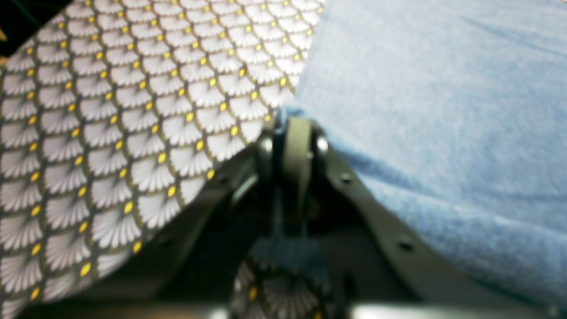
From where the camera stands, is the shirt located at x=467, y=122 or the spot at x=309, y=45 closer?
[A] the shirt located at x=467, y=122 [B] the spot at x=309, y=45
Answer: [A]
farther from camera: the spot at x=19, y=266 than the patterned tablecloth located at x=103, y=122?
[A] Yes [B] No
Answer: [B]
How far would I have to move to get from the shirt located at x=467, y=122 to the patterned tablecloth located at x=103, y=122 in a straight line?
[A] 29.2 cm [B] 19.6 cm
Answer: [A]
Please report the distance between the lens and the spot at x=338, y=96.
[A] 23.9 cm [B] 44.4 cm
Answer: [A]
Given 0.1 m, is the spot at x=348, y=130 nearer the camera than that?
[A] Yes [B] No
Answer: [B]
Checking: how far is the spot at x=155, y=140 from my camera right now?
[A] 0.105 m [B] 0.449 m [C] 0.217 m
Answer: [C]
